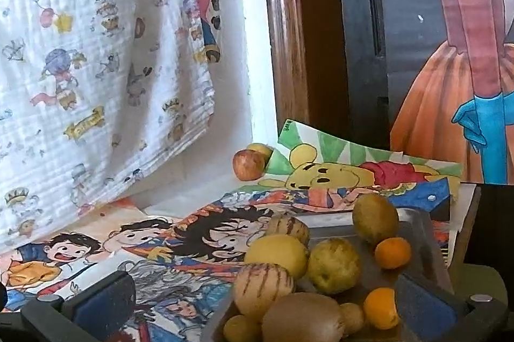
After rotating this photo by 360 degrees, is the green-yellow fruit near 334,264 to the right or left of the girl? left
If a grayscale depth render shows close things white and distant things black, which would be blacker, the lemon or the reddish apple? the reddish apple
Is `depth(the reddish apple) - depth(the striped pepino melon)` positive or negative? positive
Would shifting the girl a little to the right in the picture bring it closer to the striped pepino melon there? no
If this camera image were flipped horizontally once, which side of the reddish apple would the green-yellow fruit near 334,264 be on: right or left? left
